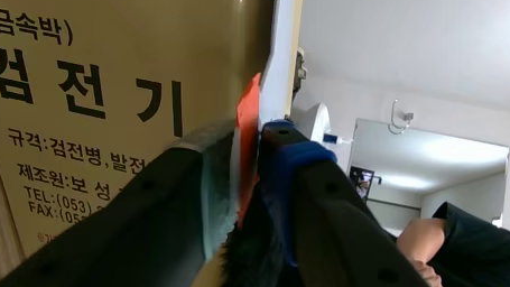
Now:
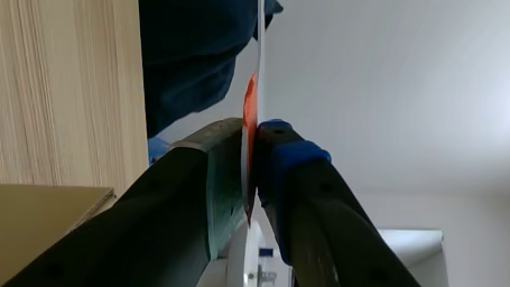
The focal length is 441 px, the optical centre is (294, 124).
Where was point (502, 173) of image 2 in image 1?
out of view
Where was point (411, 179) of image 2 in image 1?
[489, 93]
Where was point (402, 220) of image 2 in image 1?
[470, 132]
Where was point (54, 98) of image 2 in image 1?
out of view
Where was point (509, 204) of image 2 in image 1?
out of view
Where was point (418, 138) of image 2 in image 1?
[508, 49]
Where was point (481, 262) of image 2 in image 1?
out of view
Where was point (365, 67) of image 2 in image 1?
out of view
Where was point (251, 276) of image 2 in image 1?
hidden
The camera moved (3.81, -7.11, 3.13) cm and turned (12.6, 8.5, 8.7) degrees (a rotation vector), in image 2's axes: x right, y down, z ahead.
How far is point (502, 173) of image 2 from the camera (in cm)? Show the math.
In image 1: out of view, so can't triangulate
Estimated depth: about 217.5 cm
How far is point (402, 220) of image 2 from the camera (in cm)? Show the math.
In image 1: (470, 132)
Lens distortion: small
Without the rotation = (470, 132) rotated by (-12.6, -8.5, -8.7) degrees = (407, 206)
Shift in y = 206 - 220 = -14 px
Pixels from centre = 206 - 124 = 82 px
Depth = (focal length * move down - pixels from centre * move ahead) / shift = (441 * (-7.11) - 82 * 3.13) / (-14) = (-3135.51 - 256.66) / (-14) = -3392.17 / (-14) = 242.3 cm
